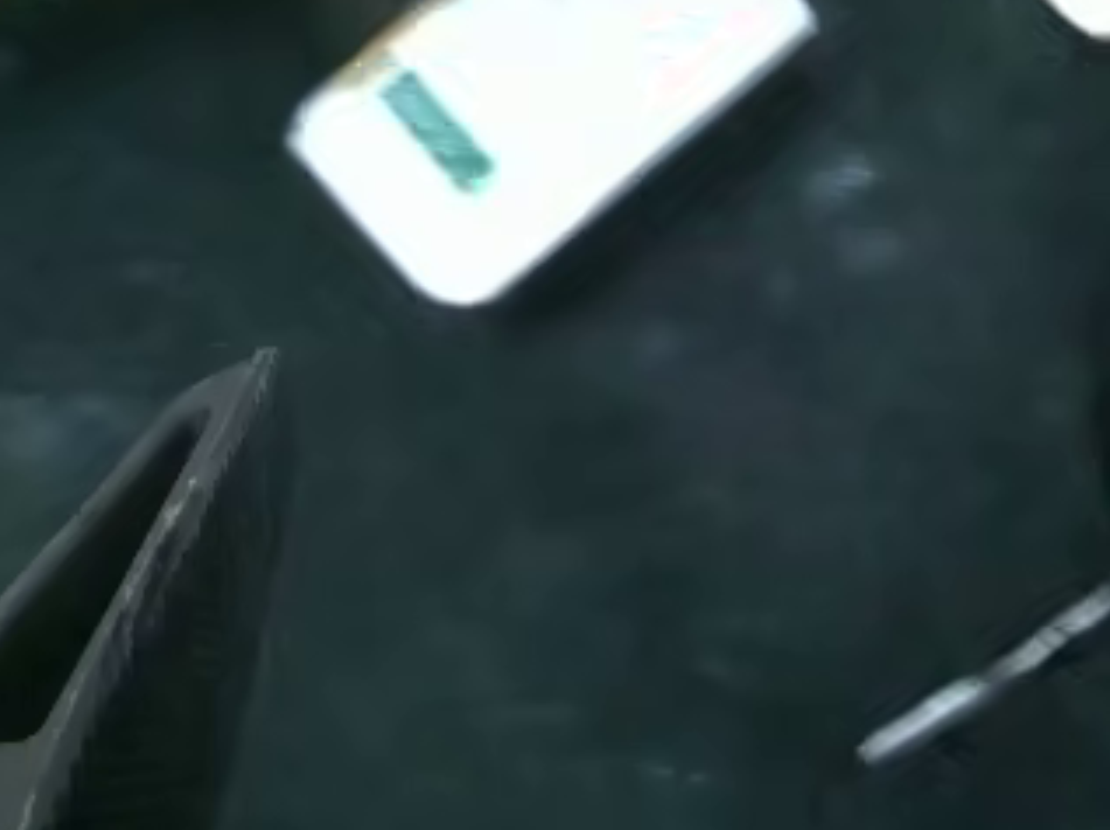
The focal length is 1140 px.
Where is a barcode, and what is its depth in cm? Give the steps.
Position in the image: (439, 131)
Edge pixels: (392, 78), (481, 182)
Span in pixels = √((481 − 392)² + (182 − 78)²) = 137 px
Actual span ≈ 2.2 cm
Distance from the camera = focal length × actual span ÷ span in pixels = 1140 × 2.2 ÷ 137 = 18.3 cm
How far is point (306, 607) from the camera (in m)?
0.231
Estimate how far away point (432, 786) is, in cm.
23.8
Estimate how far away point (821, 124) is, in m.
0.234
